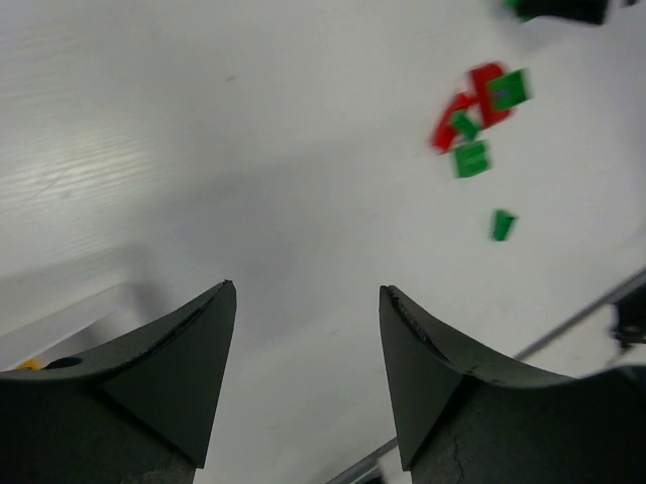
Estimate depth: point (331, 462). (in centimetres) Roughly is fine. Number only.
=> 40
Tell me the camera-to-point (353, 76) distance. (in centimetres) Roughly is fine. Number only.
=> 36
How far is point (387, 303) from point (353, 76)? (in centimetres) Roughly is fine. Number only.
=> 28
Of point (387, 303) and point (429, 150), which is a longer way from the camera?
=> point (429, 150)
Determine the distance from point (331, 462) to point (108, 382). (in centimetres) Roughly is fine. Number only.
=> 39
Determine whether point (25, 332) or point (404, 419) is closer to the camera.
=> point (404, 419)
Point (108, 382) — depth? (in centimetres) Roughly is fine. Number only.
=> 6
